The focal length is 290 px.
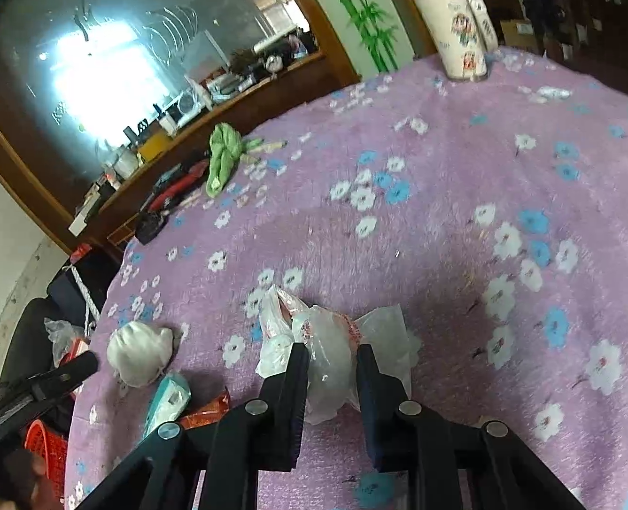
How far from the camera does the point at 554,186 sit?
154 mm

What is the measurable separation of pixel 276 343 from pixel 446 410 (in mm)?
90

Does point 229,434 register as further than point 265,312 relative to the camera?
No

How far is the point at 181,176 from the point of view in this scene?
0.494m

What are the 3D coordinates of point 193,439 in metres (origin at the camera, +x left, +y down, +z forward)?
(0.035, 0.051, 0.064)

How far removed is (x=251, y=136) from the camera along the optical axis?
565mm

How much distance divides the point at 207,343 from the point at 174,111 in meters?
0.830

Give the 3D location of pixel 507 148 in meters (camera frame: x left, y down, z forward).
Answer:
(-0.170, -0.100, 0.202)

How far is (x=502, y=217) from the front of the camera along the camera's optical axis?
165 millimetres

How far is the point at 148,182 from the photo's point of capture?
2.576 feet

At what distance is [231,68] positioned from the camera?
0.660 m

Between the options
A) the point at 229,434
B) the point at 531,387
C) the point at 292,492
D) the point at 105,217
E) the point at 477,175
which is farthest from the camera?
the point at 105,217

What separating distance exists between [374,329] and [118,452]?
28.6cm

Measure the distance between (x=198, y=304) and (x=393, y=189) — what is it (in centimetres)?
21.5

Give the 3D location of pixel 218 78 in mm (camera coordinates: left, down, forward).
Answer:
(270, -498, 668)

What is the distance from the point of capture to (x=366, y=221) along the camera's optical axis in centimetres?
23.2

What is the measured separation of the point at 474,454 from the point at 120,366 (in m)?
0.264

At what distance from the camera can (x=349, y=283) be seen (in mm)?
199

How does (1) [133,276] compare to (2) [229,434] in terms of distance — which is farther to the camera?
(1) [133,276]

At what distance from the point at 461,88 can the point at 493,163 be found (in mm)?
208

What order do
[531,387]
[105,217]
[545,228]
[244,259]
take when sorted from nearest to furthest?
[531,387] < [545,228] < [244,259] < [105,217]

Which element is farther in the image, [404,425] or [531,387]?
[531,387]

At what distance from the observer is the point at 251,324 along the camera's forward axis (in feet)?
0.714
